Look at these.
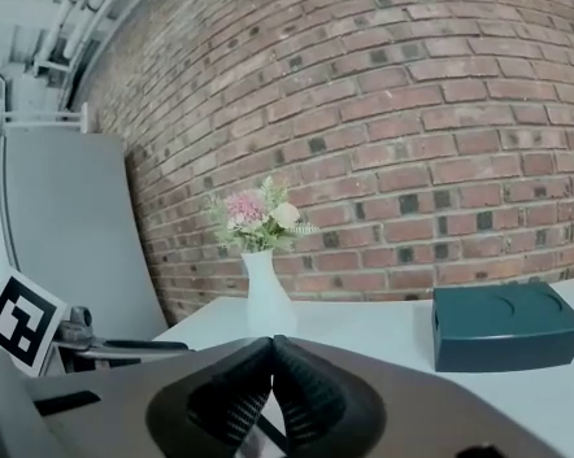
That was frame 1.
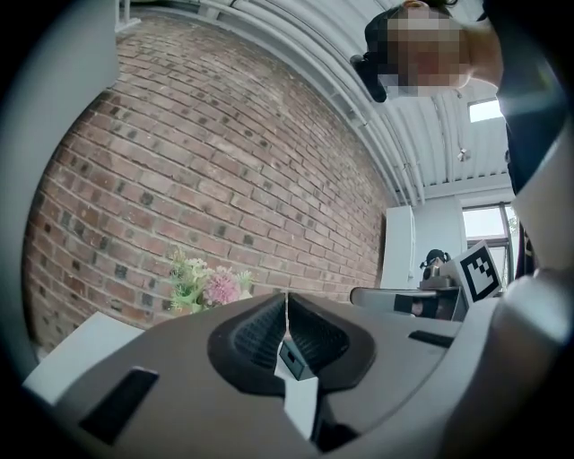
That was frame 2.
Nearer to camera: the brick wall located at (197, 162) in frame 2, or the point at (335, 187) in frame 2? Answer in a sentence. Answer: Comparing how far the brick wall located at (197, 162) in frame 2 and the point at (335, 187) in frame 2 are from the camera, the nearer is the brick wall located at (197, 162) in frame 2.
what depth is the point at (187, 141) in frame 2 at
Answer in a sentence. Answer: Along the camera's viewing axis, the point at (187, 141) in frame 2 is 15.0 inches out.
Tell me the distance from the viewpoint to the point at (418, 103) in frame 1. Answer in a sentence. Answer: Seen from the camera, the point at (418, 103) in frame 1 lies at a depth of 14.6 inches.
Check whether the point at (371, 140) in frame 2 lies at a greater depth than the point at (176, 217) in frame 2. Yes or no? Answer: Yes
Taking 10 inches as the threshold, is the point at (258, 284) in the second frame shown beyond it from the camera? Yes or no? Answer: Yes
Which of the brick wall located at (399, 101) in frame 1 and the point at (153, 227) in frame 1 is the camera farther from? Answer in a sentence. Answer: Between the brick wall located at (399, 101) in frame 1 and the point at (153, 227) in frame 1, the greater distance from the camera belongs to the point at (153, 227) in frame 1.
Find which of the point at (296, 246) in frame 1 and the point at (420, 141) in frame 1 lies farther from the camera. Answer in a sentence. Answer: Of the point at (296, 246) in frame 1 and the point at (420, 141) in frame 1, the camera is farther from the point at (296, 246) in frame 1.
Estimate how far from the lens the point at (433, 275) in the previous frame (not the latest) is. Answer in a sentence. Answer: The point at (433, 275) in the previous frame (not the latest) sits 16.7 inches from the camera.
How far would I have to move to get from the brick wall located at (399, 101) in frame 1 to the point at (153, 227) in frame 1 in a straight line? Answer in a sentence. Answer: A straight line from the brick wall located at (399, 101) in frame 1 to the point at (153, 227) in frame 1 would be 40.4 inches long.
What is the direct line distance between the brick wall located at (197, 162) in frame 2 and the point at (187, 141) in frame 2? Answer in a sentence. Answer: The direct distance between the brick wall located at (197, 162) in frame 2 and the point at (187, 141) in frame 2 works out to 3.6 inches.
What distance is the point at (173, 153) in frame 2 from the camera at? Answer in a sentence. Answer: Relative to the camera, the point at (173, 153) in frame 2 sits at a depth of 14.0 inches.
